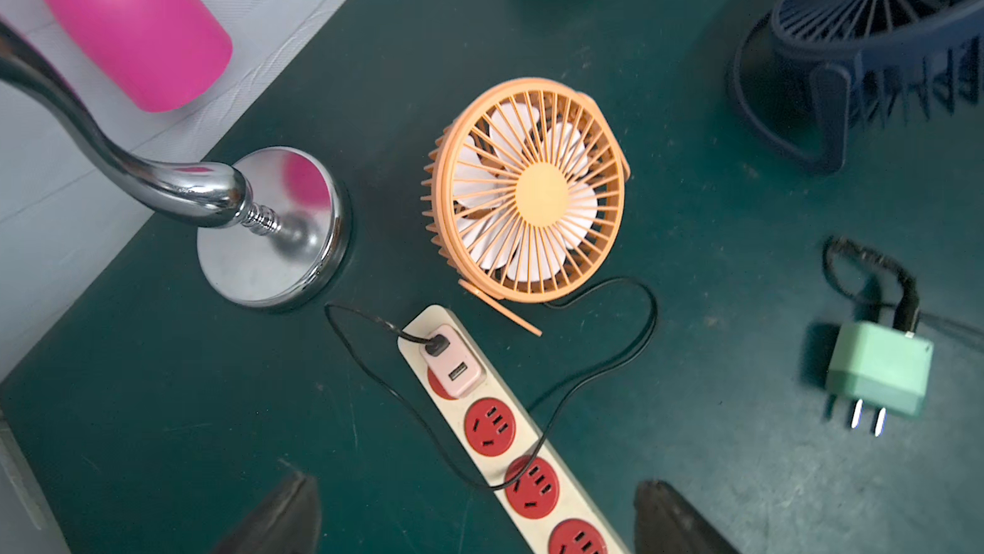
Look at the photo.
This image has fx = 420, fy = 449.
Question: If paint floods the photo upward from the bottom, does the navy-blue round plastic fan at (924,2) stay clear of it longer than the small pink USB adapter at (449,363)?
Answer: yes

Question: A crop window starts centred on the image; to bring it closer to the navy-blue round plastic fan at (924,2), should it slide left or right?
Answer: right

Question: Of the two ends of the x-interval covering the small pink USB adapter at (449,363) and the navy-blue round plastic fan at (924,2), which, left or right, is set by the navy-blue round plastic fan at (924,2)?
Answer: right

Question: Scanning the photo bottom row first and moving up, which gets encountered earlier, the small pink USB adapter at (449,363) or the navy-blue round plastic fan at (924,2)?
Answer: the small pink USB adapter

